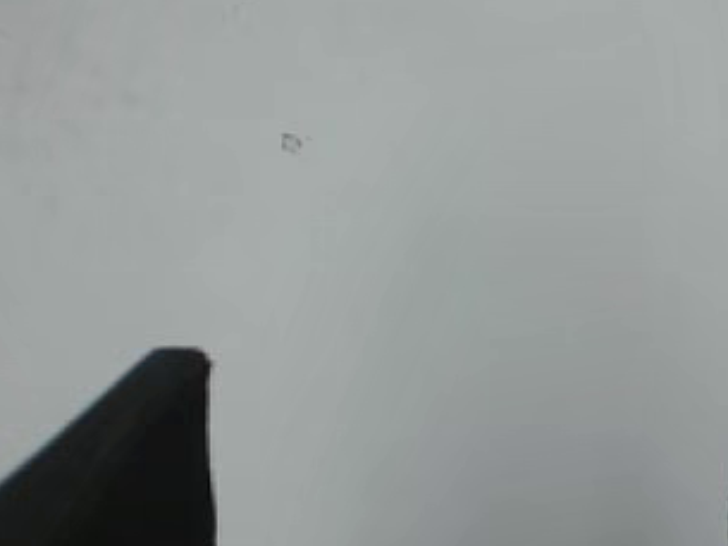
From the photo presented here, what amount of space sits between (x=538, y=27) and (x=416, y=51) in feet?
0.162

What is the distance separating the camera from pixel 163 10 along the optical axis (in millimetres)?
442

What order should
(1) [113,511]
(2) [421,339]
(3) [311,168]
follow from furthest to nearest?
(3) [311,168]
(2) [421,339]
(1) [113,511]

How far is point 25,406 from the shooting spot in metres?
0.357

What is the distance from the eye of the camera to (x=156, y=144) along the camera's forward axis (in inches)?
16.09

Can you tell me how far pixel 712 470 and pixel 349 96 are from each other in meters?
0.181

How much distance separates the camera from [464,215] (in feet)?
1.293

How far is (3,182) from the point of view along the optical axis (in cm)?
40.0

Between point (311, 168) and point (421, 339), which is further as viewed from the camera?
point (311, 168)

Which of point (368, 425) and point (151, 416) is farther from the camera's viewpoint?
point (368, 425)

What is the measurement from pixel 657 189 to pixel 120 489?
0.332m

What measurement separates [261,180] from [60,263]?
6.9 cm

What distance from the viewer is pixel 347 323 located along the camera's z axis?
0.372m

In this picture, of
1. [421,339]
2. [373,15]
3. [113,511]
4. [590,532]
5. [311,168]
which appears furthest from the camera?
[373,15]

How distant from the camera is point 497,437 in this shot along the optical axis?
13.84 inches

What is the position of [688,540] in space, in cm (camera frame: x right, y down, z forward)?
(9.3, 7.7, 33.5)

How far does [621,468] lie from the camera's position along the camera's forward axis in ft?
1.137

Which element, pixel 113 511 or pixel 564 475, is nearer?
pixel 113 511

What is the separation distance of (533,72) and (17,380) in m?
0.206

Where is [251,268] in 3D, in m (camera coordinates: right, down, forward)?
(-0.036, -0.002, 0.383)

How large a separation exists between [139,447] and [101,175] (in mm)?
314

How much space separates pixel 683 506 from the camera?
0.340 metres

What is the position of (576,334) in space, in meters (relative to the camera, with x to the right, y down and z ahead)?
(0.067, 0.020, 0.370)
